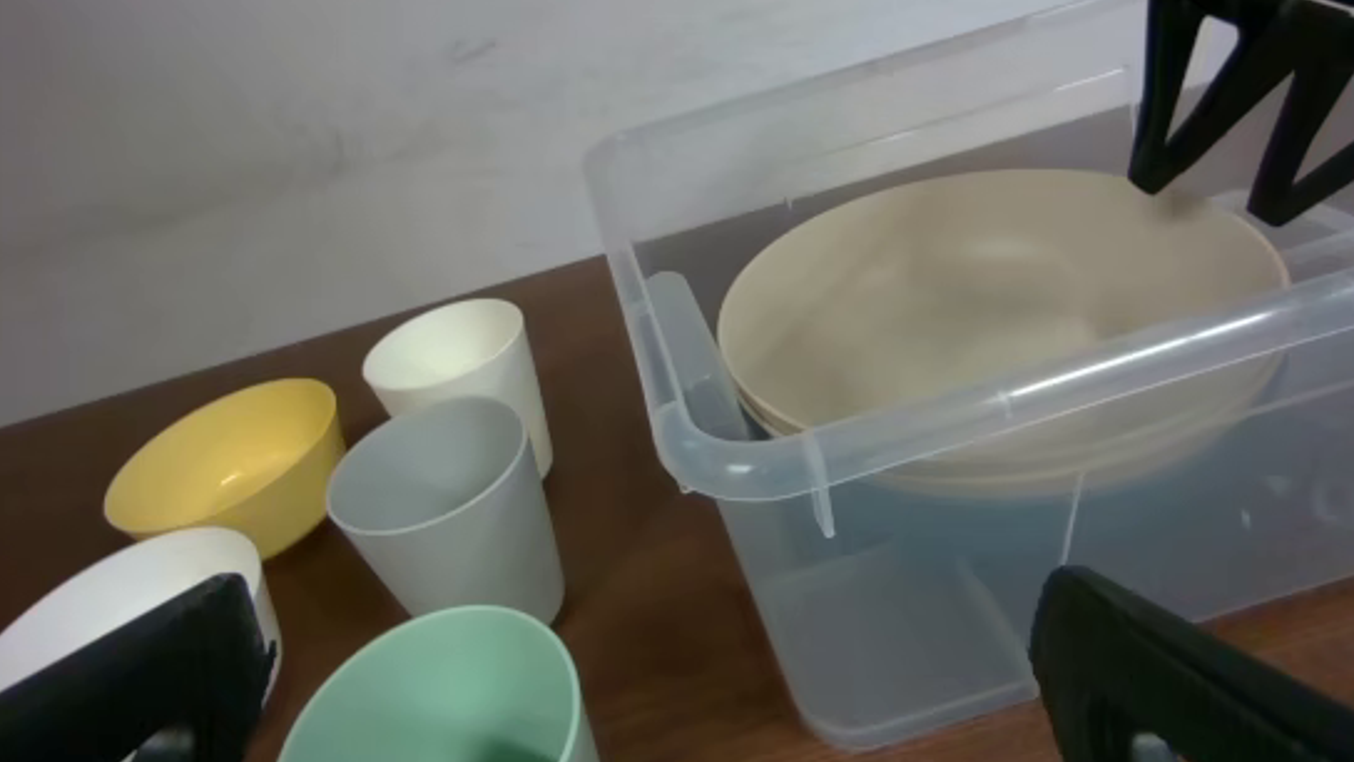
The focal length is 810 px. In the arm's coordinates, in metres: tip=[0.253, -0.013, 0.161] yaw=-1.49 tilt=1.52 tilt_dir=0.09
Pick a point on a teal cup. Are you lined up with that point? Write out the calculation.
Teal cup: pixel (451, 700)
Where the gripper would land if it went straight down: below the image
Offset right in the image ≈ -0.088 m
Offset up in the image ≈ 0.084 m
Image right, in the arm's axes = (cos(yaw), sin(yaw)) = (cos(-1.49), sin(-1.49)) = (0.081, -0.997)
Image up, in the arm's axes = (-sin(yaw), cos(yaw)) = (0.997, 0.081)
Move = offset right * image right + offset up * image up = -0.088 * (0.081, -0.997) + 0.084 * (0.997, 0.081) = (0.077, 0.095) m
New position = tip + move = (0.253, -0.013) + (0.077, 0.095) = (0.330, 0.082) m
Length of the move = sqrt(0.077^2 + 0.095^2) = 0.122 m
Lined up (within 0.02 m)? 0.122 >= 0.02, so no
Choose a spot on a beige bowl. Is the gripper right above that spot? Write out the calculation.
Beige bowl: pixel (957, 280)
Where the gripper would land if it went straight down: below the image
Offset right in the image ≈ 0.120 m
Offset up in the image ≈ 0.290 m
Image right, in the arm's axes = (cos(yaw), sin(yaw)) = (cos(-1.49), sin(-1.49)) = (0.081, -0.997)
Image up, in the arm's axes = (-sin(yaw), cos(yaw)) = (0.997, 0.081)
Move = offset right * image right + offset up * image up = 0.120 * (0.081, -0.997) + 0.290 * (0.997, 0.081) = (0.299, -0.096) m
New position = tip + move = (0.253, -0.013) + (0.299, -0.096) = (0.552, -0.109) m
Length of the move = sqrt(0.299^2 + (-0.096)^2) = 0.314 m
Lined up (within 0.02 m)? 0.314 >= 0.02, so no
